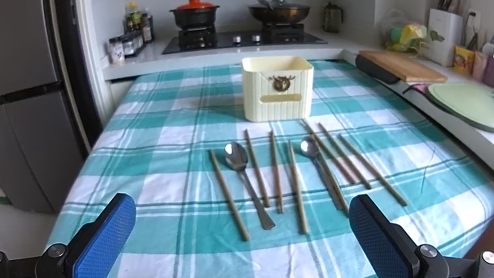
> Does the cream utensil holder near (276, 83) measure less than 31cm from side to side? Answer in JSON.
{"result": true}
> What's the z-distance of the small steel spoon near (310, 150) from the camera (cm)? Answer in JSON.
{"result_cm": 47.9}
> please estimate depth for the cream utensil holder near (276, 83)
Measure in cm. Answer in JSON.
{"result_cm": 55.8}
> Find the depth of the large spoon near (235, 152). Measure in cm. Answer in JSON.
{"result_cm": 47.0}
